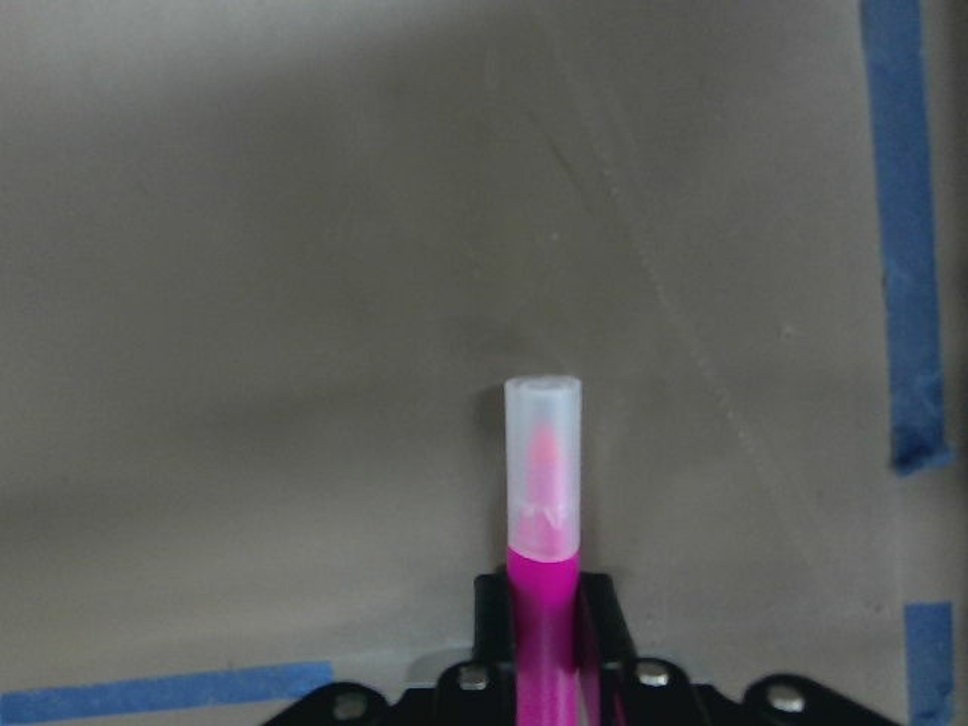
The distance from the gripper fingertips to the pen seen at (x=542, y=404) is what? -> 5.6 centimetres.
